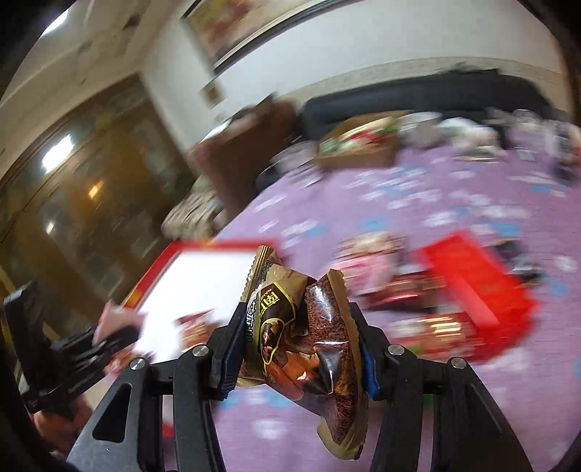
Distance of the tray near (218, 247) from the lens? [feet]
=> 1.1ft.
